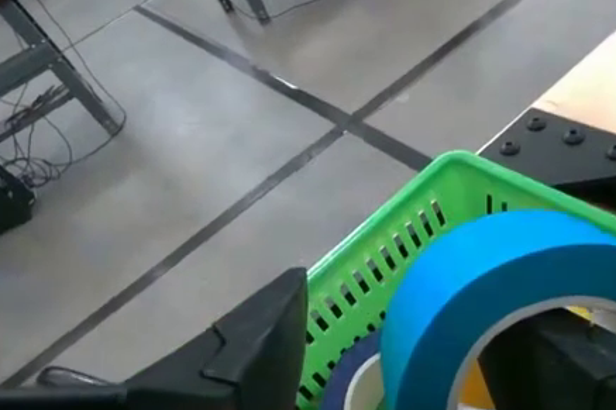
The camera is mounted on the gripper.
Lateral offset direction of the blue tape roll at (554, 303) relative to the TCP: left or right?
Right.

